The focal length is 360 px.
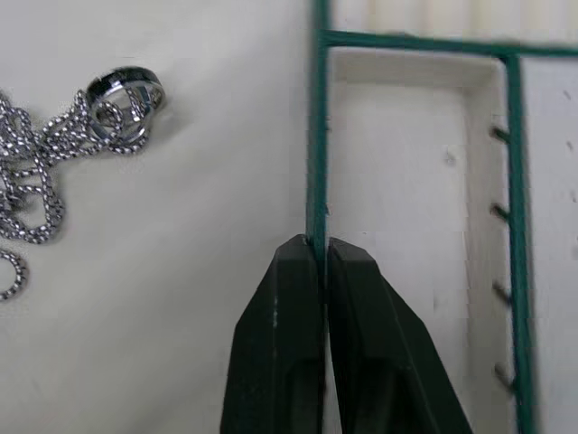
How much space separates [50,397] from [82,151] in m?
0.07

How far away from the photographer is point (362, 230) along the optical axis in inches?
4.27

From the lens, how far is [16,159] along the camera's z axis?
105 mm

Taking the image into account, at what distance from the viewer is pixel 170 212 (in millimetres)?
108

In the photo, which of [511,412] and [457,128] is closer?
[511,412]

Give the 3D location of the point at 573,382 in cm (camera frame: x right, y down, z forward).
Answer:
(7.2, 4.2, 8.7)

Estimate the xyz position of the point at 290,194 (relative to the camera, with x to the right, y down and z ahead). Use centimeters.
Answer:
(0.1, -0.7, 10.8)

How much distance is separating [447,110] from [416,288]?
0.06 m

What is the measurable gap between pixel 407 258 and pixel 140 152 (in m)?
0.09

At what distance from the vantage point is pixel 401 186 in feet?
0.36

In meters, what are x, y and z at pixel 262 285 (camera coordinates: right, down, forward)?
(-0.005, 0.015, 0.075)

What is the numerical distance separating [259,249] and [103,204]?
5.0 cm

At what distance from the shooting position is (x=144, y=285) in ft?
0.35

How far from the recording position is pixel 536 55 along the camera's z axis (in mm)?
101

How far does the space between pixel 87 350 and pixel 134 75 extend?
3.14 inches

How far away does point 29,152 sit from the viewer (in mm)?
105

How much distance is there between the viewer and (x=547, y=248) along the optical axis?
93 millimetres

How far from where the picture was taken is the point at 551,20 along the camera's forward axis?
11.0 centimetres

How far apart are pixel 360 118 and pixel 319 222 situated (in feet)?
0.13
